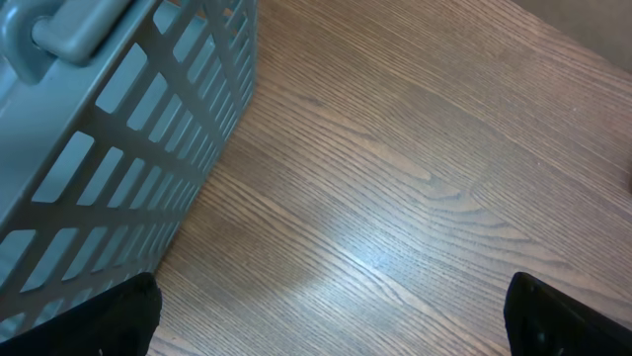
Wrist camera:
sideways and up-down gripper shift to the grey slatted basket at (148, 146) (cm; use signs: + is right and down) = -7.7, -2.0
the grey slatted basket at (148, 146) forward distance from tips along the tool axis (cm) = 6.8
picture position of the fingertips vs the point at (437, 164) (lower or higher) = lower
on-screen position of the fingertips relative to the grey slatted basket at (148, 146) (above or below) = below
